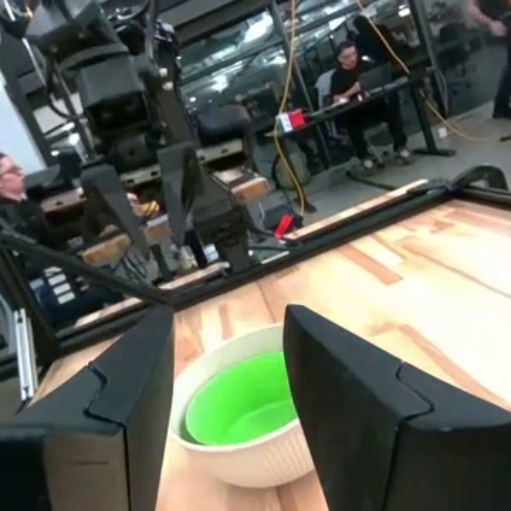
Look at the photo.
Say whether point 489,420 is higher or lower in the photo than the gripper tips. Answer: lower
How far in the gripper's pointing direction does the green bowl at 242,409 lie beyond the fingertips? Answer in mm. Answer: 237 mm
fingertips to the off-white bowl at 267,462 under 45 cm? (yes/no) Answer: yes
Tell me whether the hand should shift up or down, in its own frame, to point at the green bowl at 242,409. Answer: down
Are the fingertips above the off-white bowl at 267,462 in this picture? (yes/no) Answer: yes
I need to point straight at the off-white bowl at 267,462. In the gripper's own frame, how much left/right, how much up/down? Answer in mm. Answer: right by 34 mm and down by 164 mm
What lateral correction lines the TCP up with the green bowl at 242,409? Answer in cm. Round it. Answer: right by 3 cm
